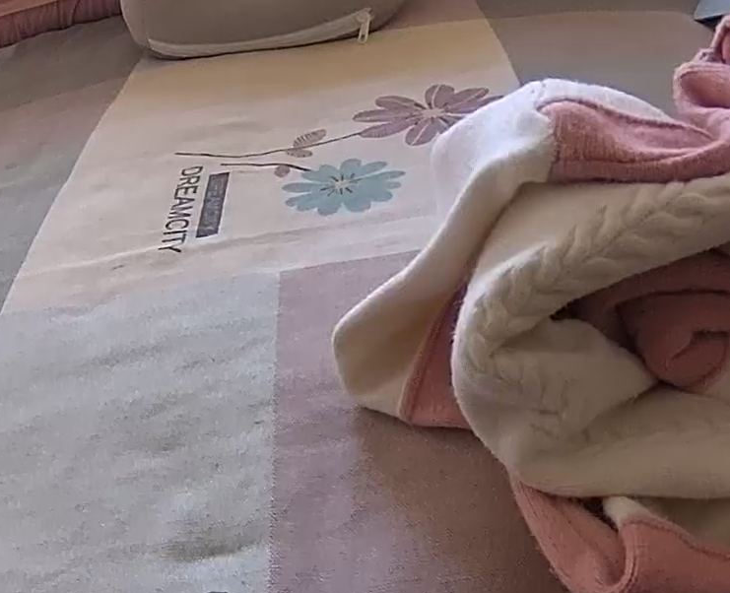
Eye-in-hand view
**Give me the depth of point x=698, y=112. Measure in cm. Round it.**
24 cm.

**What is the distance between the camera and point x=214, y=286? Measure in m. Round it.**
0.39 m.

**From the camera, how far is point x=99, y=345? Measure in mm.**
369 mm.

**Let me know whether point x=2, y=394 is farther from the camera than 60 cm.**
No.

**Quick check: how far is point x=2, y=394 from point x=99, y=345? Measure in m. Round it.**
0.06 m.

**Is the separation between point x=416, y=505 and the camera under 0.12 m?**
No.

